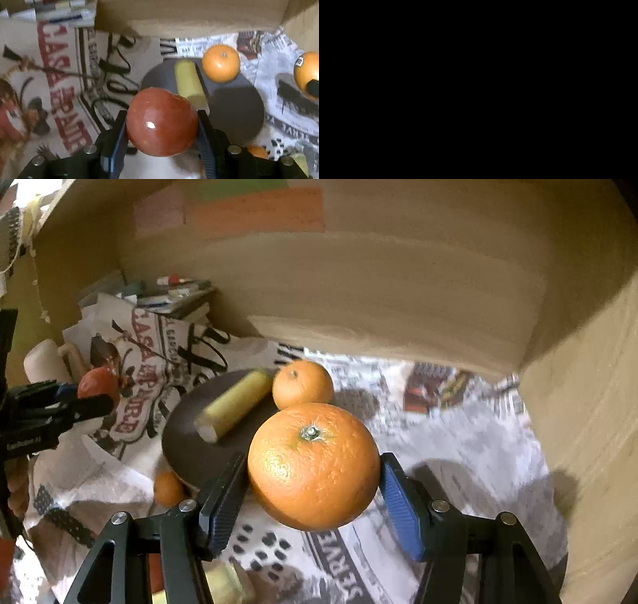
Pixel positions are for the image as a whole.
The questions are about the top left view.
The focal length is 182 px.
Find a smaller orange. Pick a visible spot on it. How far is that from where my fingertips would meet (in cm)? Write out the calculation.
Where the fingertips would meet: at (162, 116), depth ≈ 13.1 cm
Smaller orange: at (221, 63), depth ≈ 27.6 cm
Forward = object depth − fingertip depth = 27.6 − 13.1 = 14.5 cm
Right of the fingertips ≈ 9.2 cm
Down from the fingertips ≈ -4.3 cm
Straight-line distance = √(forward² + right² + down²) = √(14.5² + 9.2² + (-4.3)²) = 17.7 cm
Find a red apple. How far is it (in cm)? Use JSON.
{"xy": [162, 122], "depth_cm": 9.2}
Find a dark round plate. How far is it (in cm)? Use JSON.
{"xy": [234, 106], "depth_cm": 26.8}
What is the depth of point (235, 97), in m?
0.279
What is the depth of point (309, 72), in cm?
16.2
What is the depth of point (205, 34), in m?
0.412
